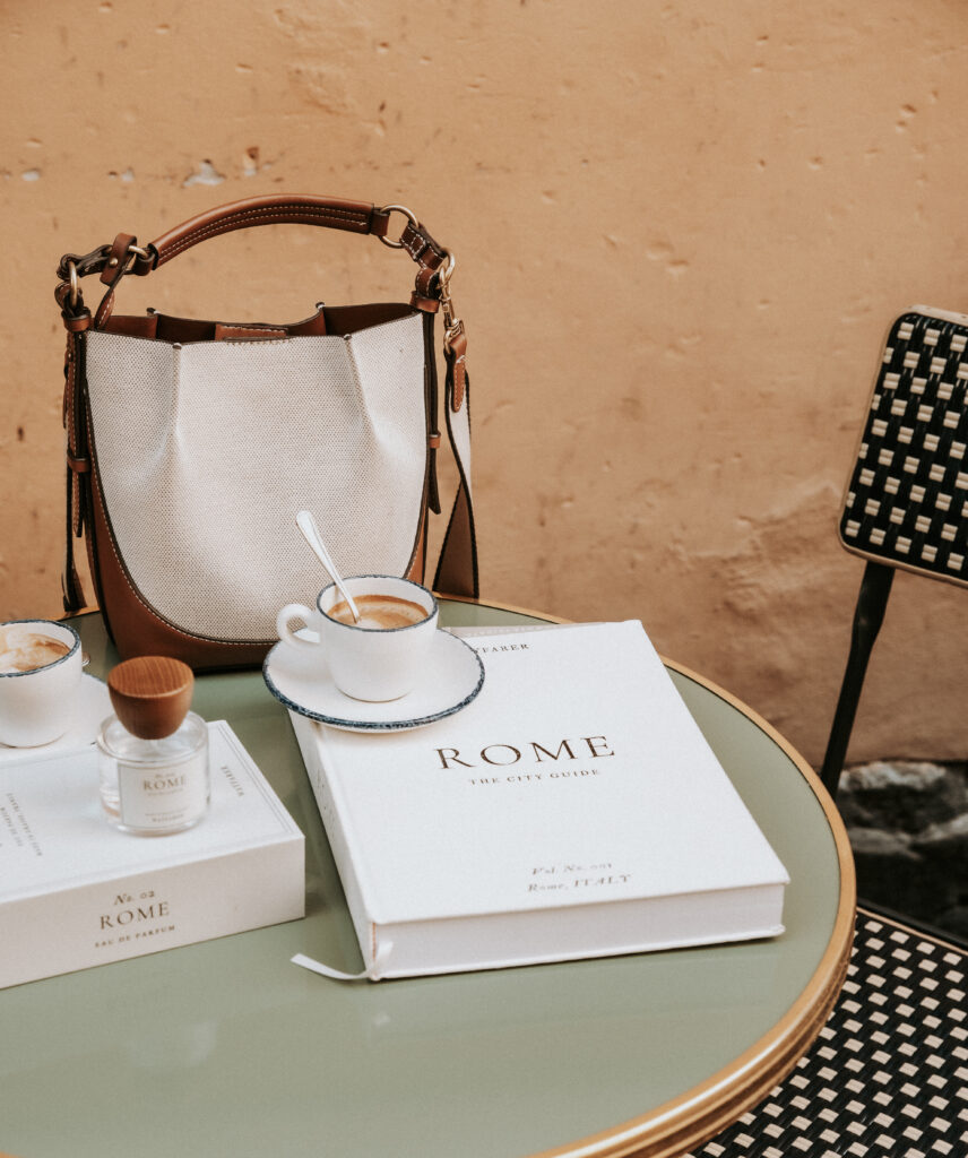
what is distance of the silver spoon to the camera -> 1141 millimeters
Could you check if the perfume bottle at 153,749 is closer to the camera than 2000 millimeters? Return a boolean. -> True
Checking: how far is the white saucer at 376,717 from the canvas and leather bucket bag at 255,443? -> 214 millimeters
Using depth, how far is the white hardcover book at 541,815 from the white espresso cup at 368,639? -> 144 millimeters
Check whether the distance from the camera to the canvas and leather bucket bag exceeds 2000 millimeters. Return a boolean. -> False
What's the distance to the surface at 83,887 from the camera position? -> 929 millimeters
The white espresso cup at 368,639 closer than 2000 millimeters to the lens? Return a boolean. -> True
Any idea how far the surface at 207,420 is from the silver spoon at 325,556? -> 114 millimeters
